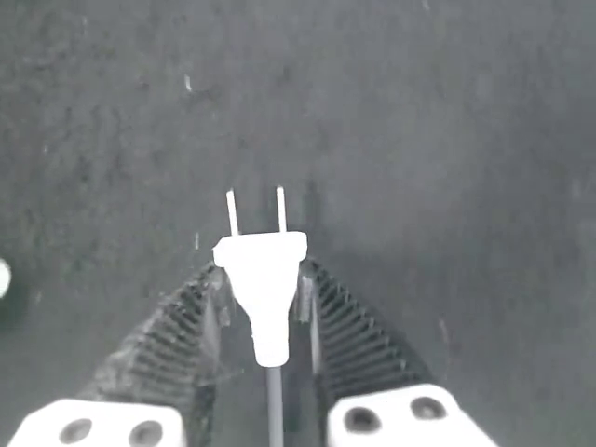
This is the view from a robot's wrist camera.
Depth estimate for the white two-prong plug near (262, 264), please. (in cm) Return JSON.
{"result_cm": 11.4}
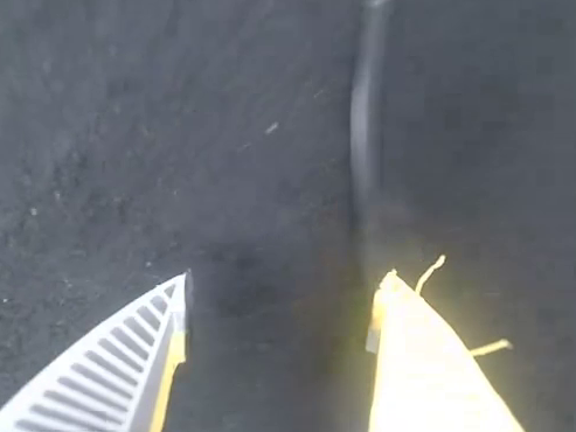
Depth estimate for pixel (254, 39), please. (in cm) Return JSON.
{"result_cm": 14.1}
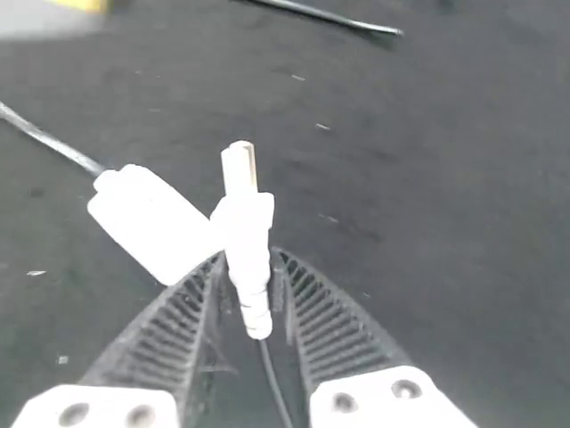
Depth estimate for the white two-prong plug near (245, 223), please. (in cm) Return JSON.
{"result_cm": 11.5}
